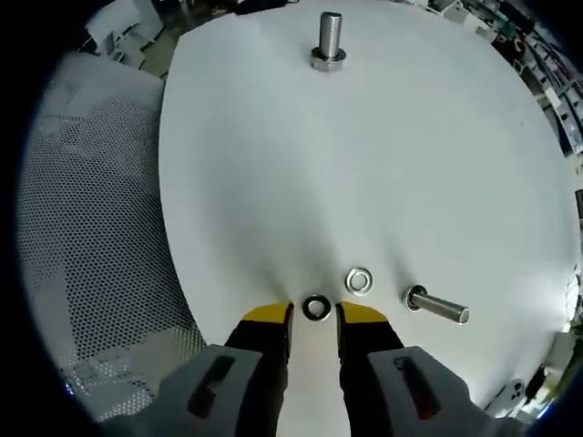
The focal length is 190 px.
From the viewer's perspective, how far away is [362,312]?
90mm

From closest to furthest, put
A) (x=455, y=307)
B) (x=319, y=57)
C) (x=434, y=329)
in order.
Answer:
(x=455, y=307) → (x=434, y=329) → (x=319, y=57)

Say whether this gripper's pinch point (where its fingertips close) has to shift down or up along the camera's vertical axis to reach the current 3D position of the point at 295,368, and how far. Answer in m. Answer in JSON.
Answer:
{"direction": "down", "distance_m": 0.060}

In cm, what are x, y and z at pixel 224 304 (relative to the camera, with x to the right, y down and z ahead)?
(-6.0, 6.4, 12.5)

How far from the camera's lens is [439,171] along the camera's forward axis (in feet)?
0.451

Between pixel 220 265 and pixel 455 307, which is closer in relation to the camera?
pixel 455 307

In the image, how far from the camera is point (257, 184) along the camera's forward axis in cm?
13.8

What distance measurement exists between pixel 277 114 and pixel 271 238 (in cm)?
10.5

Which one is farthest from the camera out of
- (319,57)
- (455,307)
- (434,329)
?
(319,57)

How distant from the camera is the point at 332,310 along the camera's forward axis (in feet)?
0.405

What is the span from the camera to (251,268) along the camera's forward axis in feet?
0.424

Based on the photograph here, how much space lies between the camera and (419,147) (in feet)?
0.463

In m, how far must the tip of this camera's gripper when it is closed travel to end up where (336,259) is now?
0.029

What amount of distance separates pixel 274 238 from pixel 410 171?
119mm

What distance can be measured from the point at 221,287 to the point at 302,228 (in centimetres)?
7.5

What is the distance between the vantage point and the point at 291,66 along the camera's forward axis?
160mm

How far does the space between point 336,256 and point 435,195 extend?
99mm

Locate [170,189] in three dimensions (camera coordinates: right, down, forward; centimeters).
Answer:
(-11.9, -2.6, 14.0)

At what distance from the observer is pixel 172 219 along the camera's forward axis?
0.136 meters

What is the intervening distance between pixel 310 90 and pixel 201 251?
17.0 cm

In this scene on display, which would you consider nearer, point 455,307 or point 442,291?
point 455,307

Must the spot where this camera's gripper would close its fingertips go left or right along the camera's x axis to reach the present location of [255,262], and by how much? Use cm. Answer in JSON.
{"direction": "left", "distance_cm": 4.6}

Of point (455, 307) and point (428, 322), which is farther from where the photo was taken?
point (428, 322)

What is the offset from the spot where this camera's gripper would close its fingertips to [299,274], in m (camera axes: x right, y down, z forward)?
(-0.015, -0.017, 0.000)

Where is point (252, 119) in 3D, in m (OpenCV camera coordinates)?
(-0.045, -0.087, 0.148)

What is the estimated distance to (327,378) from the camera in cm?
11.4
